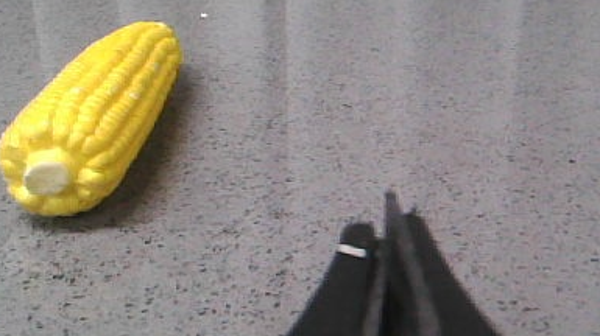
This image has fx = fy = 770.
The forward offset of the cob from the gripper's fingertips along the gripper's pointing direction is 165 mm.
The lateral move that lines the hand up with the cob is 118 mm to the left.
